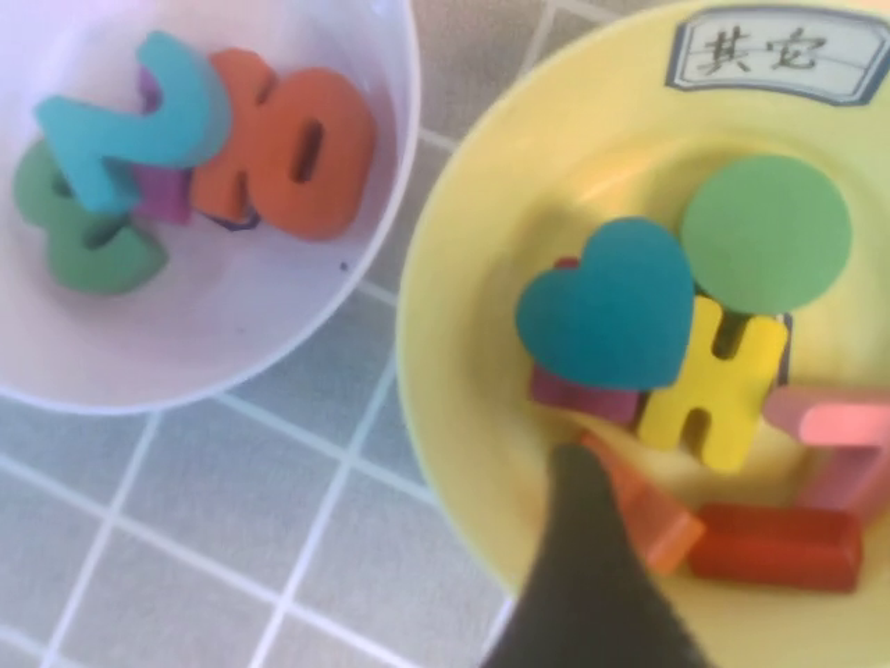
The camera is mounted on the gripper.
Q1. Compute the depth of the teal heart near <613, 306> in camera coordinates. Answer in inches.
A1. 6.6

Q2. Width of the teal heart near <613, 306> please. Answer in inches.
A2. 1.3

